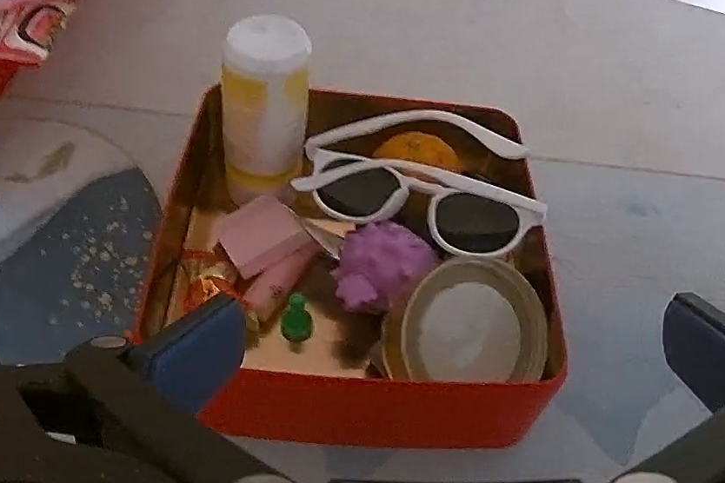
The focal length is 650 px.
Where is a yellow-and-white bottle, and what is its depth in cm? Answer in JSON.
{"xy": [267, 53], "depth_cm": 29.6}
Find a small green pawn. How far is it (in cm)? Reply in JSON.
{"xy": [295, 324], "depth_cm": 30.3}
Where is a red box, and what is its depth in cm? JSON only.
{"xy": [262, 402], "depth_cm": 24.3}
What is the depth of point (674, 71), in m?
0.591
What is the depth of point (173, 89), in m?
0.431
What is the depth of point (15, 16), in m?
0.300
